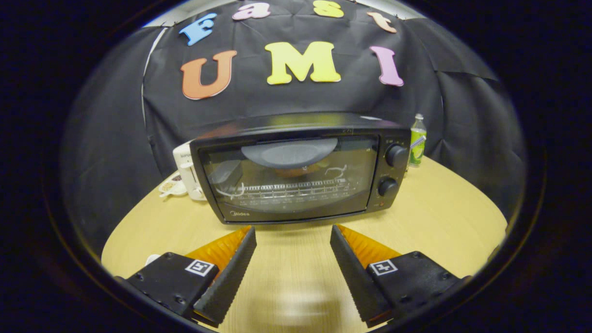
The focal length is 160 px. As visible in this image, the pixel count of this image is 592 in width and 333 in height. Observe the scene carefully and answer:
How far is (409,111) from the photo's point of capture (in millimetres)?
709

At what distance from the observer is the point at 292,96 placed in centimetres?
69.7

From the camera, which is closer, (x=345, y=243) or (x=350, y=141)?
(x=345, y=243)

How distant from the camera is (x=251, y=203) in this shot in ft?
0.649

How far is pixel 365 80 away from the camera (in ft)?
2.141

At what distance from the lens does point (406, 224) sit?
8.39 inches

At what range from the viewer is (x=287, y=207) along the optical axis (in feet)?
0.673

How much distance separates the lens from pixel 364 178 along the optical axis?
0.642ft

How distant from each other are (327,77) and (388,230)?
0.791 m

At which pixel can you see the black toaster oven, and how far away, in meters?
(298,168), 0.177 meters

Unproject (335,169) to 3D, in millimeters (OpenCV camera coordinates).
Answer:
(47, 4, 185)

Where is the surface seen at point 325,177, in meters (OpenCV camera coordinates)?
(0.037, 0.015, 0.189)

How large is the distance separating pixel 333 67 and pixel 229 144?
79.5cm

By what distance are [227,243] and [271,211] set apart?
0.349 feet

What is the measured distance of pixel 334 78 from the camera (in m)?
0.667

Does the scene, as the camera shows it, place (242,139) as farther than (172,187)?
No

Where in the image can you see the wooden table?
(446,209)

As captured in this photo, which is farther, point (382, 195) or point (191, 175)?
point (191, 175)

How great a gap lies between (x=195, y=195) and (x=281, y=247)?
236 millimetres
